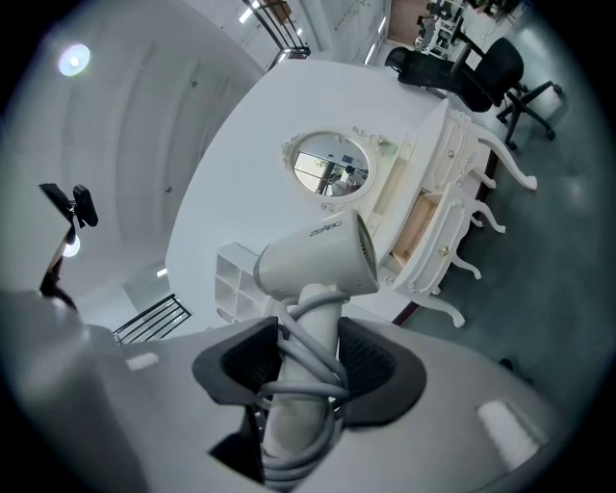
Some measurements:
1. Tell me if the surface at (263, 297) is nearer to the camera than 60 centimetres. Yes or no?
No
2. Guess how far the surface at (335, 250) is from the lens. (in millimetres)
Its depth is about 94 millimetres.
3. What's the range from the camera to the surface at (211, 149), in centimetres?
117.6 centimetres.
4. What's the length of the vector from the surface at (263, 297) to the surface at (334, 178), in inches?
Around 46.3 inches, point to point.
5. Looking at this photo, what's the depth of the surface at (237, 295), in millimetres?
I'd estimate 1296 millimetres.
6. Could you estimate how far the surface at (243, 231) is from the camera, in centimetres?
Depth: 133.4 centimetres.
